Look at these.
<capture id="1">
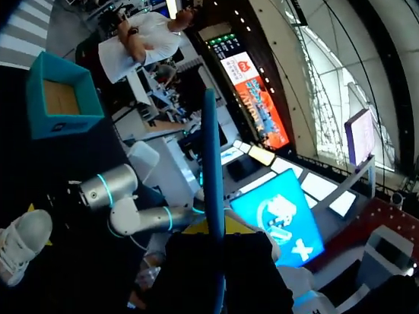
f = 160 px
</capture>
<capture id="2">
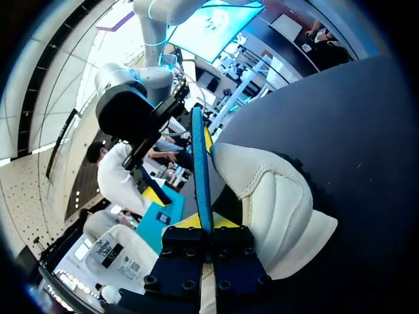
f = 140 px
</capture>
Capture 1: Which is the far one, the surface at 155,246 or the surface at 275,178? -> the surface at 155,246
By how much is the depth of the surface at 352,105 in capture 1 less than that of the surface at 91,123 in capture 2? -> 0.78 metres
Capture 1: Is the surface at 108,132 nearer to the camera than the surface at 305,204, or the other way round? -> the surface at 108,132
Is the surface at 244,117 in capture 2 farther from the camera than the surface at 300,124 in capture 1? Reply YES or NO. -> NO
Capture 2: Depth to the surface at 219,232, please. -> ~0.07 metres
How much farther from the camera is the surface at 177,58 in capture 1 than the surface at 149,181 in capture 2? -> 5.70 metres
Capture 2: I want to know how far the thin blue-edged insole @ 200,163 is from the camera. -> ~0.09 metres
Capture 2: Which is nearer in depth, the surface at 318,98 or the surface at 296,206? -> the surface at 296,206
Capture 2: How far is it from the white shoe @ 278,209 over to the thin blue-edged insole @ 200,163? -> ~0.06 metres
